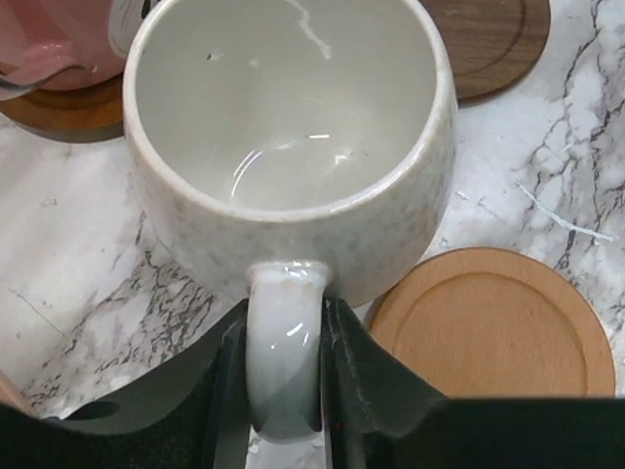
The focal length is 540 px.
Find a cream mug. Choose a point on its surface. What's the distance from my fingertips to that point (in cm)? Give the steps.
Where the fingertips would meet: at (288, 311), depth: about 14.9 cm
Cream mug: at (289, 96), depth: about 16.9 cm
Ahead = object depth - fingertip depth = 16.9 - 14.9 = 2.0 cm
Right of the fingertips: about -0.1 cm
Down from the fingertips: about -6.5 cm
Total distance = sqrt(ahead^2 + right^2 + down^2) = sqrt(2.0^2 + (-0.1)^2 + (-6.5)^2) = 6.8 cm
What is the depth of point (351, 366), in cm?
9.4
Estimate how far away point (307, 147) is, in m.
0.176
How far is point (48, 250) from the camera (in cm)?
21.9
